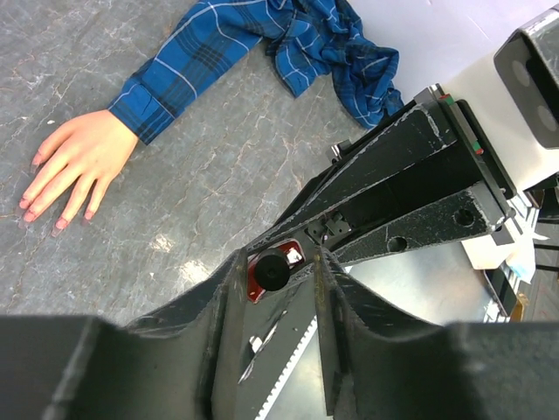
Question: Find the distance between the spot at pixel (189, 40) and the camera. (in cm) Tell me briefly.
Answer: The camera is 49.4 centimetres from the spot at pixel (189, 40).

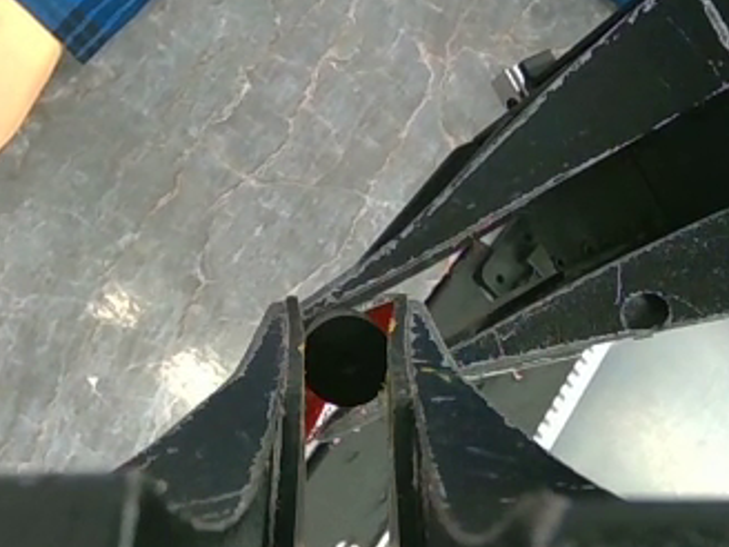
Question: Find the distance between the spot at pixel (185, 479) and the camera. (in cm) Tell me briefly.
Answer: The camera is 7.9 centimetres from the spot at pixel (185, 479).

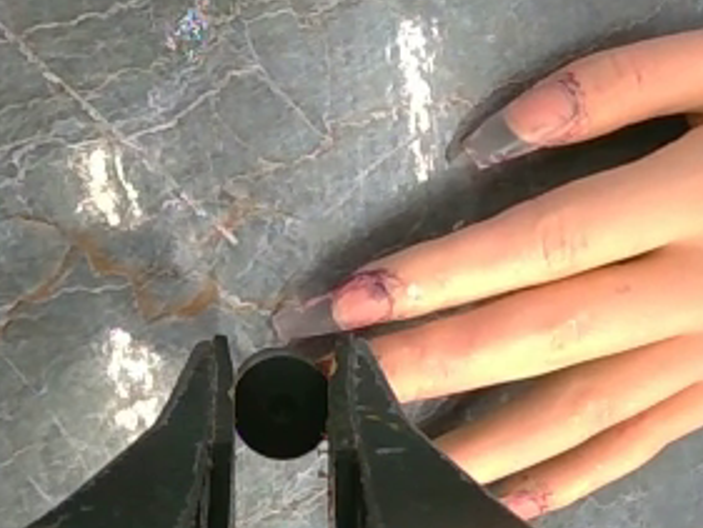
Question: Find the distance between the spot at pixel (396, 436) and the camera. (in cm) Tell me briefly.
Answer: The camera is 10.7 centimetres from the spot at pixel (396, 436).

